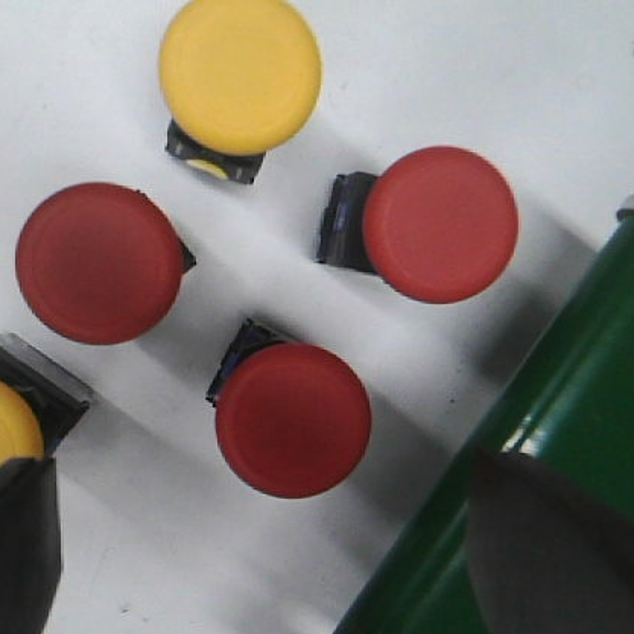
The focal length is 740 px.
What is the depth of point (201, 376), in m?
0.254
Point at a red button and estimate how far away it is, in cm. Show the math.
Pixel: (99, 251)
Opposite edges: (17, 263), (181, 263)
Apparent size = 181 - 17 = 164 px
Actual size ≈ 3.8 cm
Depth = focal length × actual size / apparent size = 740 × 3.8 / 164 = 17.1 cm
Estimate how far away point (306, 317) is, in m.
0.255
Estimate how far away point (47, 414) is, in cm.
21.1
